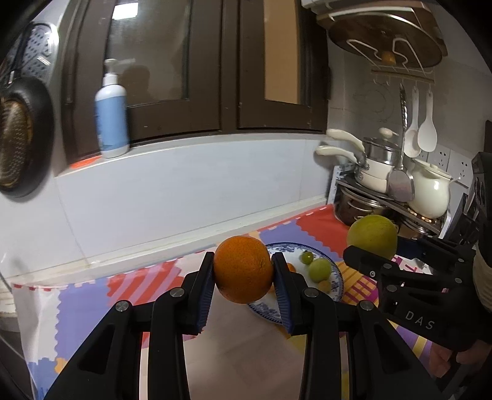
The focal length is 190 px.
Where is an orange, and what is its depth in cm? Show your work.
Pixel: (243, 268)
Opposite edges: (213, 269), (273, 269)
Apparent size = 273 - 213 = 60 px
Physical size ≈ 3.2 cm
Distance = focal length * physical size / apparent size = 190 * 3.2 / 60 = 10.1 cm
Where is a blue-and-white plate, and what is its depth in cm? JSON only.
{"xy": [265, 307], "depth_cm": 29.2}
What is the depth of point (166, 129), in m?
0.350
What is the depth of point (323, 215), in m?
0.567
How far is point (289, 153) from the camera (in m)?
0.455
